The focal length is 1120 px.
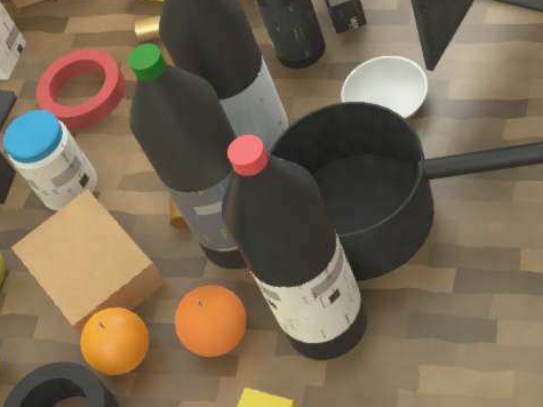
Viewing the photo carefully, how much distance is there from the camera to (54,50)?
58.90 inches

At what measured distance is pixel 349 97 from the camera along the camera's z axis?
130.4cm

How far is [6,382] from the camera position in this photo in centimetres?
123.0

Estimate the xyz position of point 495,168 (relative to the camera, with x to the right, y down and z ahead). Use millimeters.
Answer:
(223, -35, 1101)

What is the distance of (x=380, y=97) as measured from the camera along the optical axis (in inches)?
51.47

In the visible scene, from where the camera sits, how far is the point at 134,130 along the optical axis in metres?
1.061

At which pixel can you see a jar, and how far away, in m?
(48, 158), 1.261 m

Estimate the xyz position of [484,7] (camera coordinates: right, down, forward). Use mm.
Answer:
(259, -239, 1348)

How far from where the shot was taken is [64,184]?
1.297 meters

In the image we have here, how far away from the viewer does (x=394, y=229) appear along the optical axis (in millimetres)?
1123

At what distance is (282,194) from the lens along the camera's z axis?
3.090 ft

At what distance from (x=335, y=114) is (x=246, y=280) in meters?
0.205

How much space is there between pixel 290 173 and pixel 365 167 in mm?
318
